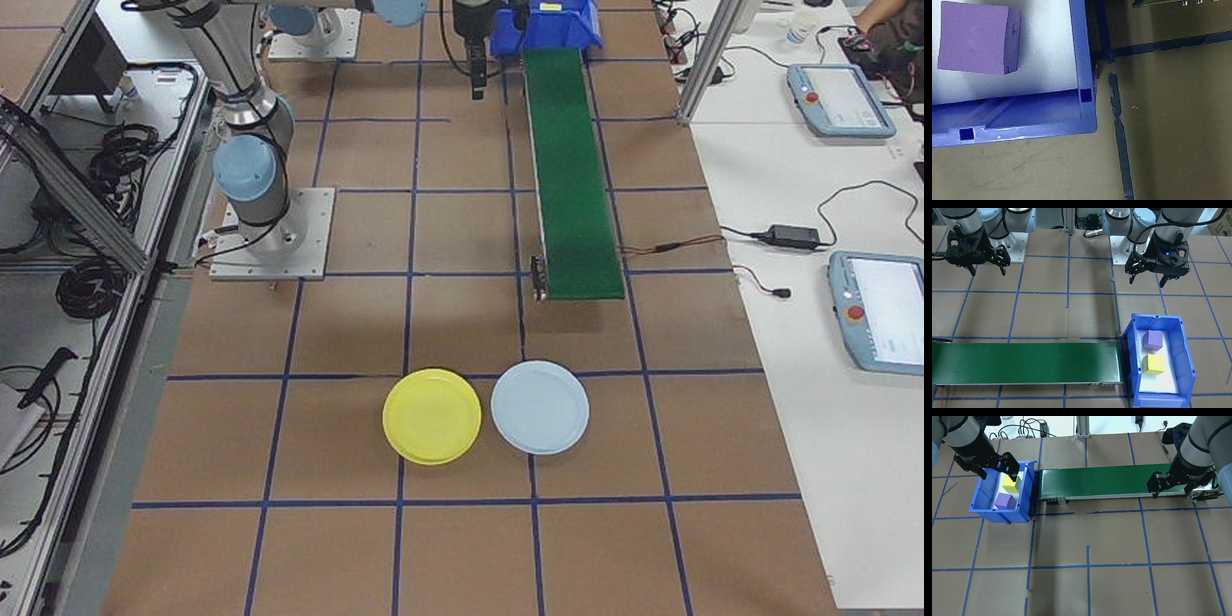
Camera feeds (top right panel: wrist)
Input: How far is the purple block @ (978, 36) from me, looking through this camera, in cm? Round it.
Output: The camera is 39 cm from the purple block @ (978, 36).
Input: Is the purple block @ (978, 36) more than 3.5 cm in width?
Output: yes
